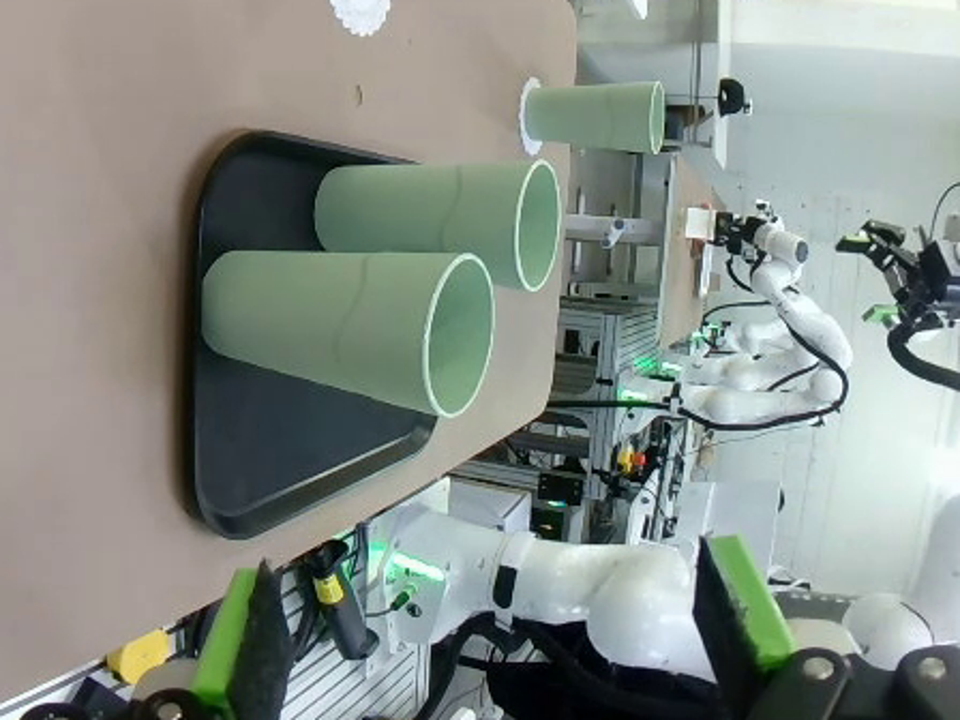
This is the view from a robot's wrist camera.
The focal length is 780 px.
required jaw opening for the cup at (x=391, y=328) (centimeters): 7.1
depth of the tray (centimeters): 52.2
est. length of the cup at (x=391, y=328) (centimeters): 17.0
measured depth of the cup at (x=391, y=328) (centimeters): 37.2
